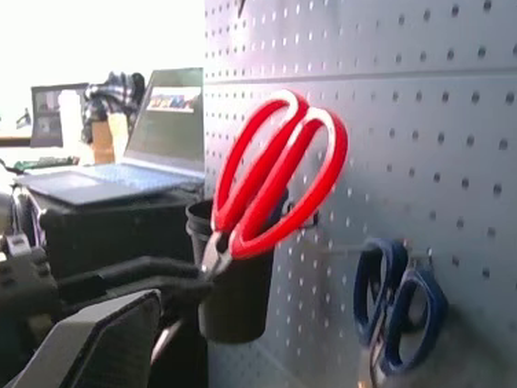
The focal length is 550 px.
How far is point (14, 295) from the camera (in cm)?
21.4
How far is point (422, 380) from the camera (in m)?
0.36
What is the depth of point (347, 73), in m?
0.41
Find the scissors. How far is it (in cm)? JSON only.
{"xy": [244, 205], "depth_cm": 28.4}
